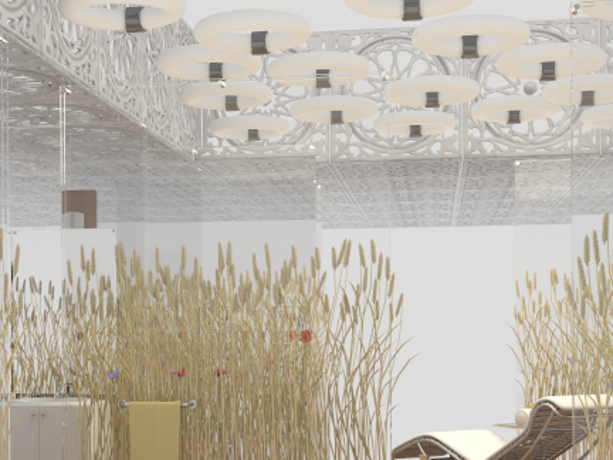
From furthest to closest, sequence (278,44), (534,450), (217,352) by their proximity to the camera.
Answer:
(534,450), (278,44), (217,352)

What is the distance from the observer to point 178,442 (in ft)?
21.9

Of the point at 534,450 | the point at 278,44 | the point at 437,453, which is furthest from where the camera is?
the point at 437,453

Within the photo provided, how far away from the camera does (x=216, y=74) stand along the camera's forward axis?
29.0 feet

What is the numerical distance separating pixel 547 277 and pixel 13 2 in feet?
17.4

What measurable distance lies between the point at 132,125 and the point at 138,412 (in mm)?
1569

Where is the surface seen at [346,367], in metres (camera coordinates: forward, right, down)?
(6.69, 0.21, 0.73)

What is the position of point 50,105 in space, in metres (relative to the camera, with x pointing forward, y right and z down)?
(8.59, -1.75, -0.85)

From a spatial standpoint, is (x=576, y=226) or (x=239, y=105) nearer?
(x=576, y=226)

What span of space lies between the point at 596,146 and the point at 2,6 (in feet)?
10.1

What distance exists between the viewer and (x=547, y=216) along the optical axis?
10362 mm

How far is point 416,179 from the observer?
13.2m

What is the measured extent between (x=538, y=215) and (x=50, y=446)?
4673 mm

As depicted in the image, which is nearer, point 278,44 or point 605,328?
point 605,328

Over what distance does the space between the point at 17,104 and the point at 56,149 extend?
525mm

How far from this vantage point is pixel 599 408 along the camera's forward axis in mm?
5325

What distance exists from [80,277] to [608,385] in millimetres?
2962

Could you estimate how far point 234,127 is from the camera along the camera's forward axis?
685 centimetres

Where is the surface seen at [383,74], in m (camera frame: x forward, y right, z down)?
(6.79, 0.40, -0.81)

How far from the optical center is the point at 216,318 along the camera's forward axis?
6778 mm

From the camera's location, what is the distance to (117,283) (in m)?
6.85

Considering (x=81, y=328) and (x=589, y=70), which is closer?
(x=589, y=70)

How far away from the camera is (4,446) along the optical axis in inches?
222
